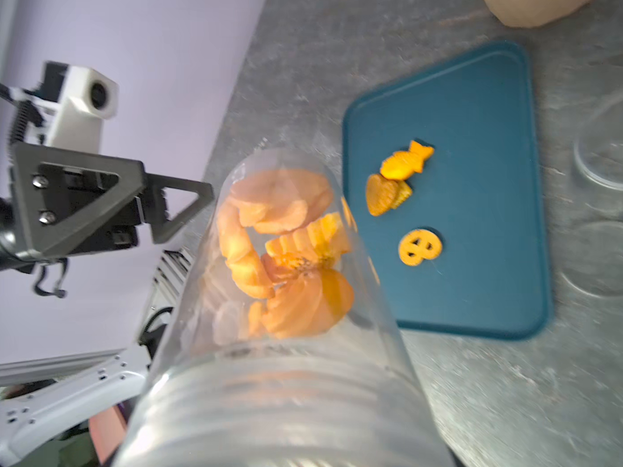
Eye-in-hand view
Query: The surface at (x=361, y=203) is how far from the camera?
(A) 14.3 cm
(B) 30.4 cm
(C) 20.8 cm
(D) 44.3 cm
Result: (D) 44.3 cm
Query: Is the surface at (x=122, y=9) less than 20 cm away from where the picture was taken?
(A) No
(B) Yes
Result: (A) No
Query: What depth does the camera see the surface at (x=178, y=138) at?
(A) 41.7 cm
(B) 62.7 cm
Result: (B) 62.7 cm
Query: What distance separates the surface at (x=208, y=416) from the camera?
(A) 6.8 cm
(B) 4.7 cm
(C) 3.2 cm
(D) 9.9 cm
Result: (A) 6.8 cm
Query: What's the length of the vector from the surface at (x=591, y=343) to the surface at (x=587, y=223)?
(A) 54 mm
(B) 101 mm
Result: (B) 101 mm
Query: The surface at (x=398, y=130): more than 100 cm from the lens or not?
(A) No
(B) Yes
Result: (A) No
